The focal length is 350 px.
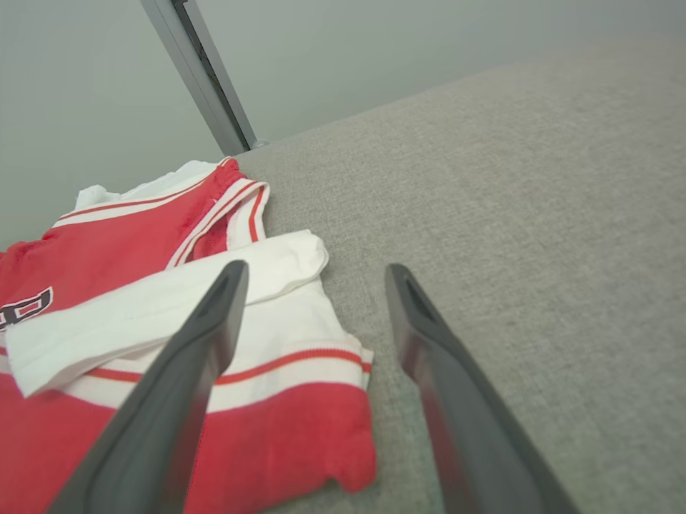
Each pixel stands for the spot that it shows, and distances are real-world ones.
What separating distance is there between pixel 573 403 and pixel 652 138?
0.154 m

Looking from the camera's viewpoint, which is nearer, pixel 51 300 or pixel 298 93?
pixel 51 300

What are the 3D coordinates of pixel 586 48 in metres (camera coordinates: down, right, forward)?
(-0.168, 0.196, 0.283)

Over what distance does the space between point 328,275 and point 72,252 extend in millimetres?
192

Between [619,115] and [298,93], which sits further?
[298,93]

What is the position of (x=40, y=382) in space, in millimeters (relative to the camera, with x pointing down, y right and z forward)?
(49, -117, 125)

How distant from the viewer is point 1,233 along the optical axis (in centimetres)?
63.1

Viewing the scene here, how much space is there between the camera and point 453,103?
10.51 inches

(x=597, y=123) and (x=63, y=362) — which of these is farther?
(x=597, y=123)

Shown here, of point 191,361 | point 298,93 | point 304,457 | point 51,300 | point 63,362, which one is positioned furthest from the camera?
point 298,93

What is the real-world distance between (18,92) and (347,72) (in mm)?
508

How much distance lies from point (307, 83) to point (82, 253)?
0.445m

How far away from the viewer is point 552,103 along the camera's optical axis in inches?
8.92

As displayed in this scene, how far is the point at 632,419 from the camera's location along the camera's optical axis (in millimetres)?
100

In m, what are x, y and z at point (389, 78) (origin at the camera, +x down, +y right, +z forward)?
(-0.288, 0.074, 0.561)

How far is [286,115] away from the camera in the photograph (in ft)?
1.912

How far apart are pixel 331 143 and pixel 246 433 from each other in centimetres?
21.6

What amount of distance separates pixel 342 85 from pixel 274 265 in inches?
19.26

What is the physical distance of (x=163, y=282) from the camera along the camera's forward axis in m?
0.159

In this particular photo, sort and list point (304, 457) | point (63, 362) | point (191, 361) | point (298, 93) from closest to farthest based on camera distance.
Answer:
point (191, 361) → point (304, 457) → point (63, 362) → point (298, 93)

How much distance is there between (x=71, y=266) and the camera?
0.703 ft

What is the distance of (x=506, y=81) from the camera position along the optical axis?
27.1 cm

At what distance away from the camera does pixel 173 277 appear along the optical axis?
161mm
